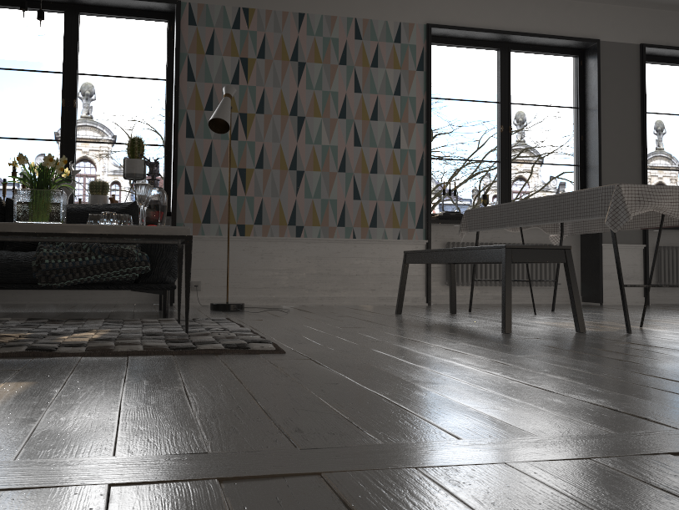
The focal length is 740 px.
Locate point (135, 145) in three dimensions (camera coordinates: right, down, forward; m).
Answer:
(-1.72, -0.92, 6.13)

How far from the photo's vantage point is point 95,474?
113 cm

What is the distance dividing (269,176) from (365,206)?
92cm

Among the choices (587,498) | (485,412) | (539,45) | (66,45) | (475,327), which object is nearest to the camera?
(587,498)

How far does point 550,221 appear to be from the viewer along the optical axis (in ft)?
14.9

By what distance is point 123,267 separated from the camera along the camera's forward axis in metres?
4.45

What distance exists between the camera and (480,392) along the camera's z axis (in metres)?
1.97

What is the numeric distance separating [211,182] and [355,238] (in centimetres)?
138

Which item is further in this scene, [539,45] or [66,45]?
[539,45]

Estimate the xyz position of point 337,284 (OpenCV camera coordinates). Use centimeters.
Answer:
(-2, 26, 661)

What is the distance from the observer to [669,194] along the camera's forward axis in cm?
398

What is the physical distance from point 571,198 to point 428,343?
1596 mm

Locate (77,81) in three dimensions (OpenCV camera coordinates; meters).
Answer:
(-2.26, -1.49, 6.23)

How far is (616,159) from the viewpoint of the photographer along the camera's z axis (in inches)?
291

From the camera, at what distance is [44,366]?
7.60 feet

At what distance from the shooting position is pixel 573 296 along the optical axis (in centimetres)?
394

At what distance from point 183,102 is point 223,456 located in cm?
542

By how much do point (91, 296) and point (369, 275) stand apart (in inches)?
96.4

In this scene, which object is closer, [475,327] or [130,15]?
[475,327]

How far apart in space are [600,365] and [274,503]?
184 cm

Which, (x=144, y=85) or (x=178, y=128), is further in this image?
(x=144, y=85)

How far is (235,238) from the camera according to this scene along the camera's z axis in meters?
6.35

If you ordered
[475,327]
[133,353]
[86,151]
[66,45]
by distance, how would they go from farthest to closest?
[86,151] > [66,45] > [475,327] > [133,353]
